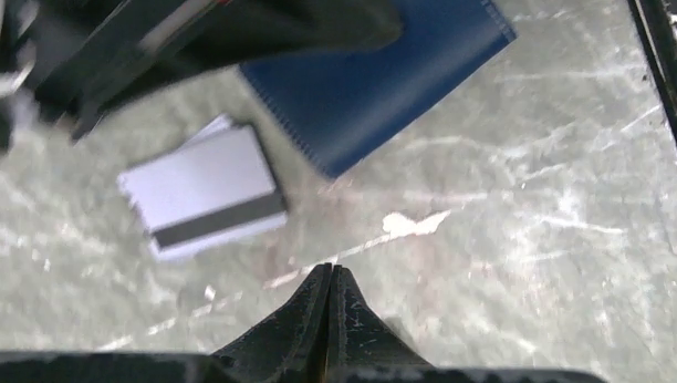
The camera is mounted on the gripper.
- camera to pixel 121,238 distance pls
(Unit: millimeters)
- approximately 298 mm
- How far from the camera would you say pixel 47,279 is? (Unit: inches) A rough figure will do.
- approximately 13 in
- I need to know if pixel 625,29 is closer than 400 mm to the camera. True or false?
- true
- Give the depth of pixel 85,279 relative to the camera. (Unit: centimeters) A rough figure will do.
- approximately 32 cm
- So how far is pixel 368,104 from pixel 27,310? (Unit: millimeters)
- approximately 293 mm
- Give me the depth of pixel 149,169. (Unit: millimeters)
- approximately 268 mm
